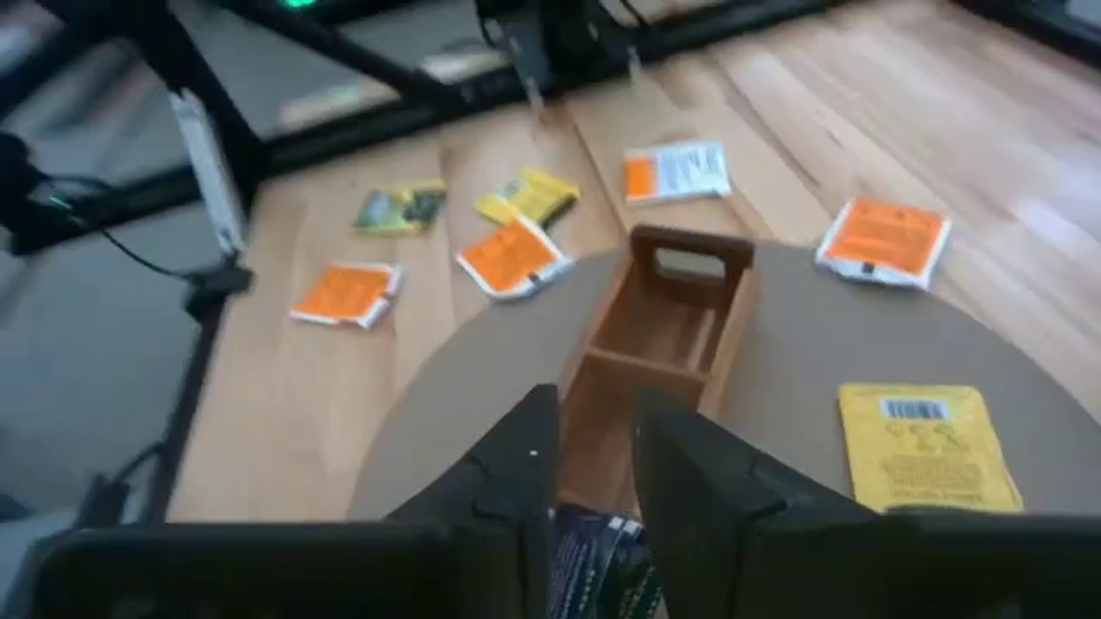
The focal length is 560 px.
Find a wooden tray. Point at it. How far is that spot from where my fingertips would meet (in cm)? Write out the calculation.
Where the fingertips would meet: pixel (599, 407), depth ≈ 10.9 cm
Wooden tray: pixel (675, 310), depth ≈ 34.0 cm
Ahead = object depth - fingertip depth = 34.0 - 10.9 = 23.1 cm
Right of the fingertips ≈ 6.8 cm
Down from the fingertips ≈ -2.0 cm
Total distance = √(ahead² + right² + down²) = √(23.1² + 6.8² + (-2.0)²) = 24.2 cm
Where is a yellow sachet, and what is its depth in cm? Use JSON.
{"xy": [926, 461], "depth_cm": 26.1}
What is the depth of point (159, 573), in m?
0.04
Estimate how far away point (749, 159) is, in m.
0.45
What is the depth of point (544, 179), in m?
0.48
